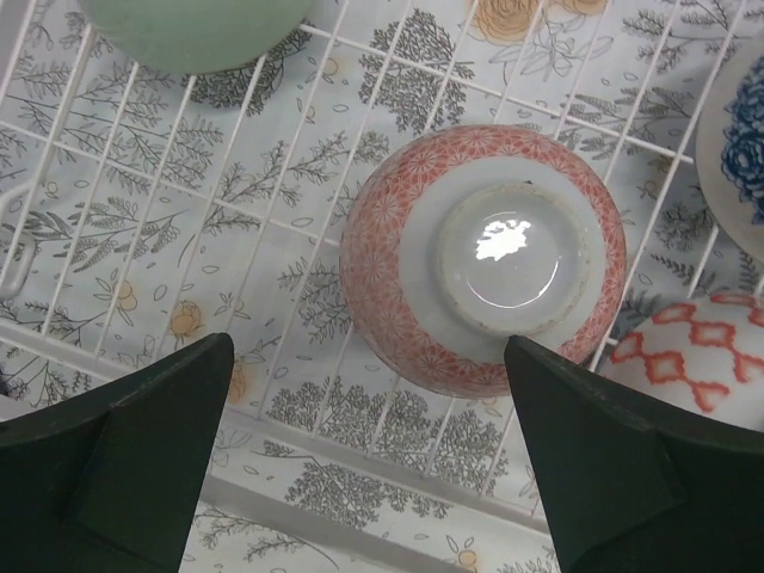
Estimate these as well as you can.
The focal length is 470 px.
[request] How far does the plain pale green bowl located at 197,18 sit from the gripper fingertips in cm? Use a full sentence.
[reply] From the fingertips, the distance to the plain pale green bowl located at 197,18 comes to 14 centimetres.
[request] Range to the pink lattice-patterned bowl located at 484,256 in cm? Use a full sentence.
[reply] Relative to the camera, the pink lattice-patterned bowl located at 484,256 sits at a depth of 14 centimetres.
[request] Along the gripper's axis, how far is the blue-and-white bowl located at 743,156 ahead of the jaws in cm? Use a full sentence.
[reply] The along-axis distance from the fingertips to the blue-and-white bowl located at 743,156 works out to 7 centimetres.
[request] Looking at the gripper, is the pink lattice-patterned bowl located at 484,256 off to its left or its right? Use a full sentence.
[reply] The pink lattice-patterned bowl located at 484,256 lies to the gripper's right.
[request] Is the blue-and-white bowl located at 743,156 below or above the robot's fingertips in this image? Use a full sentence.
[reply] In the image, the blue-and-white bowl located at 743,156 is above the robot's fingertips.
